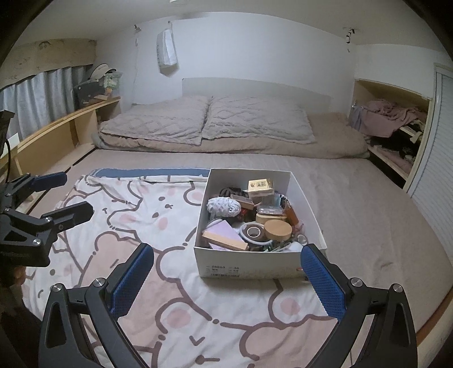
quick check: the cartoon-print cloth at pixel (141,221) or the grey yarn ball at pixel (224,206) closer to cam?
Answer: the grey yarn ball
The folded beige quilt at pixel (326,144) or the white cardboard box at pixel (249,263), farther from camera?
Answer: the folded beige quilt
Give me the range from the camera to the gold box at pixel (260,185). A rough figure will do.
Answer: 48 cm
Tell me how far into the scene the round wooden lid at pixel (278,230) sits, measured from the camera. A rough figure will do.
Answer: 37 cm
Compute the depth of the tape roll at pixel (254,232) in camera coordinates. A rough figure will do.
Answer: 38 cm
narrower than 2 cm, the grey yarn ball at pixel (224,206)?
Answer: no
